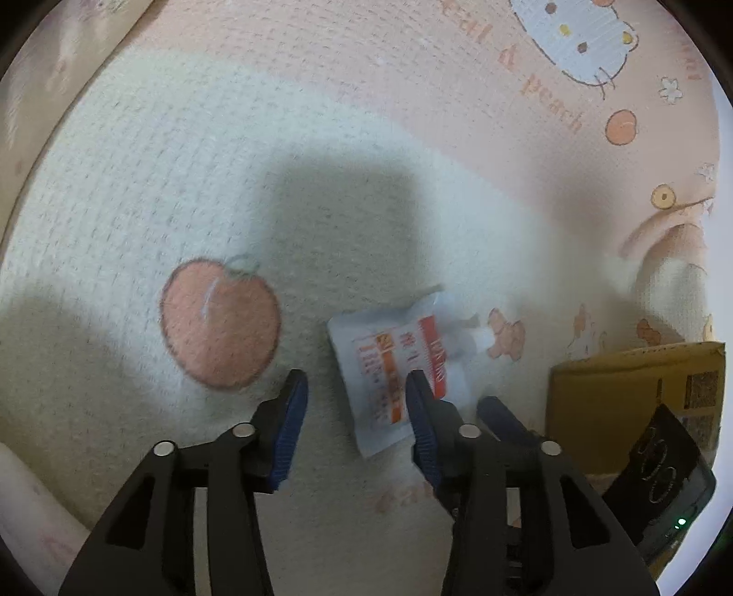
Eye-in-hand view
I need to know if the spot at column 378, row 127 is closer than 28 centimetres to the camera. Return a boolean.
True
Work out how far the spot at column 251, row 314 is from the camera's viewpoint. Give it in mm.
About 112 millimetres
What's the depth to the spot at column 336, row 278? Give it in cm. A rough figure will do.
About 13 centimetres
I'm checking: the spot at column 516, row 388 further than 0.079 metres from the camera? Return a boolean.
True
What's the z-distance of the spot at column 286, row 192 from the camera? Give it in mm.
About 119 millimetres
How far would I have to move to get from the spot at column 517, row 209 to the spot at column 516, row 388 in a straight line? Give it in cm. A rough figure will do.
About 14 centimetres
